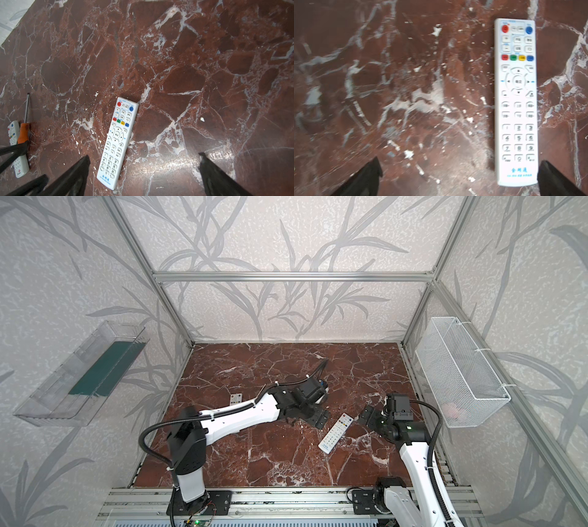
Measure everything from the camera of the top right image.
1. how much further forward from fingertips to the remote at pixel column 517, row 101
Tell me briefly.
Still 10.5 cm.
2. The remote at pixel column 517, row 101, relative to the gripper: left side or right side? Answer in a sentence.
Pretty sure it's right.
